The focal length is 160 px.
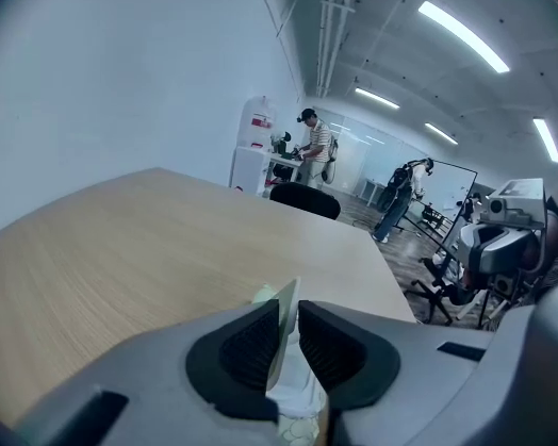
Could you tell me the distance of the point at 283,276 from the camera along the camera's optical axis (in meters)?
0.30

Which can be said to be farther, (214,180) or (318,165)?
(318,165)

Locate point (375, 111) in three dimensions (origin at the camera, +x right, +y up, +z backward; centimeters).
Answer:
(278.9, 329.4, -365.7)

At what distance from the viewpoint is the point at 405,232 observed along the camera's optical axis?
10.843ft

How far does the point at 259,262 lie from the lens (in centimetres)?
32.1

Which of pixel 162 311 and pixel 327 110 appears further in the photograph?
pixel 327 110

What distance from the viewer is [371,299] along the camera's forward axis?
0.958 ft

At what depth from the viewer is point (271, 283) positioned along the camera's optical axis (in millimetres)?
281

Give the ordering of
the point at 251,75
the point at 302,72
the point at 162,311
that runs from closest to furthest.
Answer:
1. the point at 162,311
2. the point at 251,75
3. the point at 302,72

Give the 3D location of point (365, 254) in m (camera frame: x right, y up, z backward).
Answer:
(0.265, -0.099, -0.447)

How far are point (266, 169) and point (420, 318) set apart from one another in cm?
227.0

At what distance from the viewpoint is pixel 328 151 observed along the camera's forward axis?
2462mm

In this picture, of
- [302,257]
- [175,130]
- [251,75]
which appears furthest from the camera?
[251,75]

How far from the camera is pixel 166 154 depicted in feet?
2.35

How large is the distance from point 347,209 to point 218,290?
12.477 ft

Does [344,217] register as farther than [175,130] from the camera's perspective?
Yes

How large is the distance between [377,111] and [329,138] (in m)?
3.05

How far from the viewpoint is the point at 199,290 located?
0.760 feet

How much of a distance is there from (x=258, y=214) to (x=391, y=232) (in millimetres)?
3578

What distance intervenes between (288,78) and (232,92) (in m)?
1.82

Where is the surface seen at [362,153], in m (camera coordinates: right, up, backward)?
(2.493, 2.088, -4.229)

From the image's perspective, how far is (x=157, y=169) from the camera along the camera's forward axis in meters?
0.63

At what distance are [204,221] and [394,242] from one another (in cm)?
330.8
